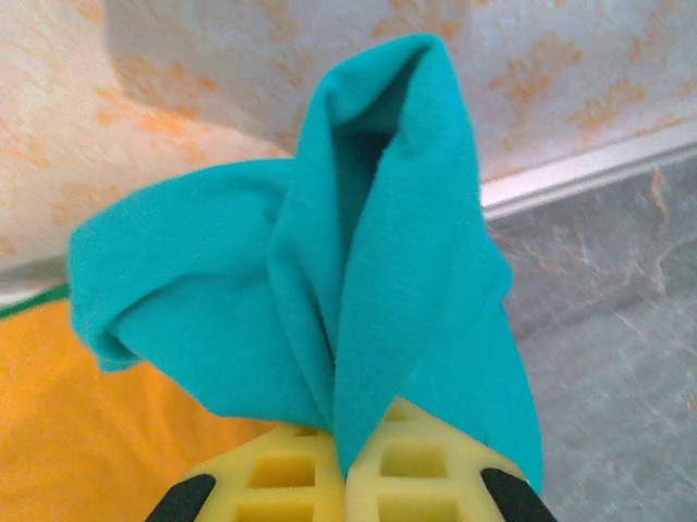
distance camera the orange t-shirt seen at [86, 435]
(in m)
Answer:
0.249 m.
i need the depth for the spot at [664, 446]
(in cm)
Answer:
26.4 cm.
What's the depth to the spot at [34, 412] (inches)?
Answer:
10.1 in.
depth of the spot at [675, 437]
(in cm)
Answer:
26.5 cm.
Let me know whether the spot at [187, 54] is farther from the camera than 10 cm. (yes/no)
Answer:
Yes.
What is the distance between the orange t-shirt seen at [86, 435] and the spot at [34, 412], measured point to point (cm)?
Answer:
3.9 cm.
